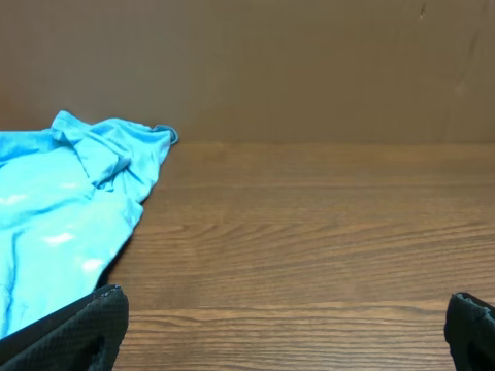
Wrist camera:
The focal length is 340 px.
lateral move to align with the garment @ x=58, y=189: 268mm to the left
the garment @ x=58, y=189 ahead of fingertips along the tool axis: 272mm
